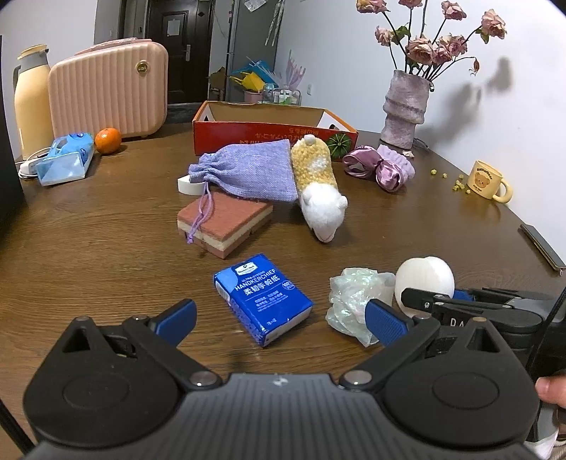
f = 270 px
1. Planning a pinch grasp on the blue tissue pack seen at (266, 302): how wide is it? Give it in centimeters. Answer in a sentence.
The real-world width of the blue tissue pack seen at (266, 302) is close to 5.4 centimeters.
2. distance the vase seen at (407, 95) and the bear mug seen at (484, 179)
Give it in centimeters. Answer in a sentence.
The distance from the vase seen at (407, 95) to the bear mug seen at (484, 179) is 32.3 centimeters.
